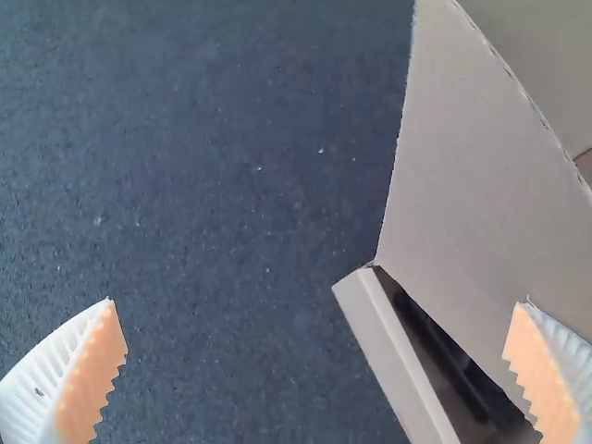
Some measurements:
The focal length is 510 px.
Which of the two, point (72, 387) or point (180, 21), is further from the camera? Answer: Point (180, 21).
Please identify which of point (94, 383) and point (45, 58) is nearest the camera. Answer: Point (94, 383).
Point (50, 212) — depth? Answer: 0.255 m.
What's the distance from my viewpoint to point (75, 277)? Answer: 0.251 m.
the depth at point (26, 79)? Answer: 0.264 m.
